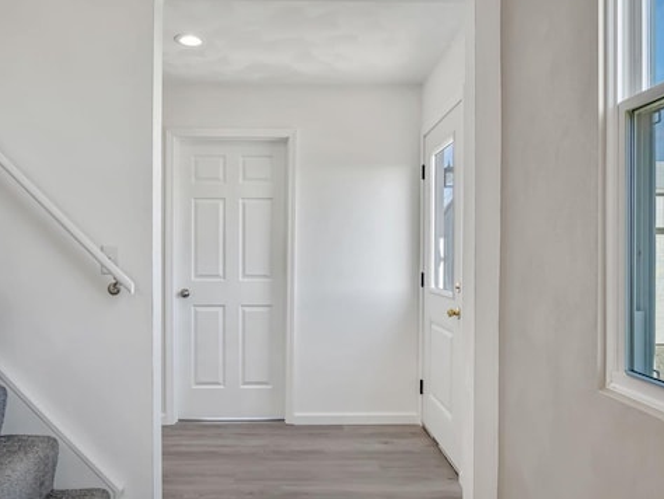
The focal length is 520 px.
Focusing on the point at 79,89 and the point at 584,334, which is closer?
the point at 584,334

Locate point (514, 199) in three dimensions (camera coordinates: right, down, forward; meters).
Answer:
(0.67, -0.18, 1.96)

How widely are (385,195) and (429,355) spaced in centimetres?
109

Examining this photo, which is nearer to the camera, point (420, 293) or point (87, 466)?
point (87, 466)

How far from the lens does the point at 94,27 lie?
1.98 m

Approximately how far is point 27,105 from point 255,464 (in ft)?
6.73

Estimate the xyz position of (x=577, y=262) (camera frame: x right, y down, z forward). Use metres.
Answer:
(0.71, 0.04, 1.54)

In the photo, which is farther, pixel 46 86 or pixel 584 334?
pixel 46 86

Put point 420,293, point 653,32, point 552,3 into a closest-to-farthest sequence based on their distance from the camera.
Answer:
point 653,32, point 552,3, point 420,293

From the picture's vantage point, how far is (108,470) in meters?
1.98

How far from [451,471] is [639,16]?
89.0 inches

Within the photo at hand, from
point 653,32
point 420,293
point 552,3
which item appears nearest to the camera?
point 653,32

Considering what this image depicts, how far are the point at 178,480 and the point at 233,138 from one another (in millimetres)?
2106

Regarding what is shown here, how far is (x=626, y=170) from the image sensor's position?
137 centimetres

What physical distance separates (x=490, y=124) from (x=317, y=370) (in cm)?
206

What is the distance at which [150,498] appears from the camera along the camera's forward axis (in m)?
2.00

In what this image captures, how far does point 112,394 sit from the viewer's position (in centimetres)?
199

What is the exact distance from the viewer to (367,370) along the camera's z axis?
3.53 metres

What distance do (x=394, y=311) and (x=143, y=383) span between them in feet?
6.35

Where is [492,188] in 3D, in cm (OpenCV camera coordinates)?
(63, -24, 208)

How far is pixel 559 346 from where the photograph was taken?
1.63 meters

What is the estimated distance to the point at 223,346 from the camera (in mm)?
3575

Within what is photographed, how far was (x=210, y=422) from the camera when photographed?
349 cm
